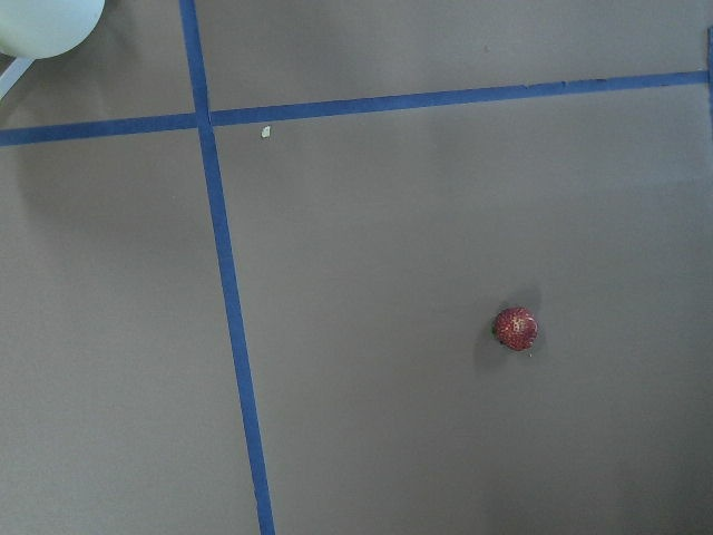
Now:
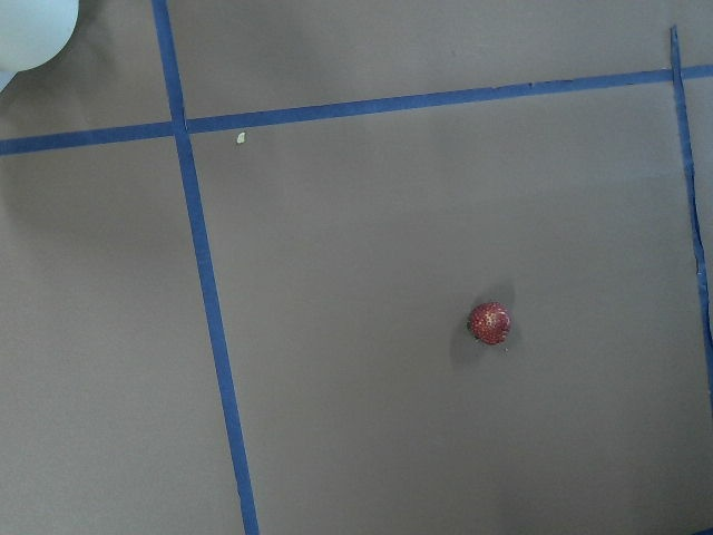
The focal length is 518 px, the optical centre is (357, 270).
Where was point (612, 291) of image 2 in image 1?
[639, 298]
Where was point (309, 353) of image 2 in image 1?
[330, 355]
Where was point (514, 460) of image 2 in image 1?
[534, 468]
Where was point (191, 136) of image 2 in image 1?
[214, 128]
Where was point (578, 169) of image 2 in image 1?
[610, 172]
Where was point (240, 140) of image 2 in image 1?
[264, 134]
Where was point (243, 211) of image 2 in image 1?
[266, 207]
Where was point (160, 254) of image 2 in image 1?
[181, 250]
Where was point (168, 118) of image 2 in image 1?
[192, 110]
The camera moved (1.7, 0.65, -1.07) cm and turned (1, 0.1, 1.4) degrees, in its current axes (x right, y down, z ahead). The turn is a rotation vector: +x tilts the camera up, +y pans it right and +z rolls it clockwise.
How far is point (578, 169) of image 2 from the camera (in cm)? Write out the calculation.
In image 1: (610, 172)
Lens distortion: small
Corrected for the turn = (610, 172) rotated by (-1, -0.1, -1.4) degrees = (606, 175)
Disparity in x = 606 - 578 = 28 px
Pixels from centre = 606 - 357 = 249 px
Depth = (focal length * move right - pixels from centre * move ahead) / disparity = (518 * 1.7 - 249 * (-1.07)) / 28 = (880.6 - (-266.43)) / 28 = 1147.03 / 28 = 41.0 cm
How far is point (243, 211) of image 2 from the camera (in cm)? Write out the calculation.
In image 1: (266, 207)
Lens distortion: small
Corrected for the turn = (266, 207) rotated by (-1, -0.1, -1.4) degrees = (264, 218)
Disparity in x = 264 - 243 = 21 px
Pixels from centre = 264 - 357 = -93 px
Depth = (focal length * move right - pixels from centre * move ahead) / disparity = (518 * 1.7 - (-93) * (-1.07)) / 21 = (880.6 - 99.51) / 21 = 781.09 / 21 = 37.2 cm
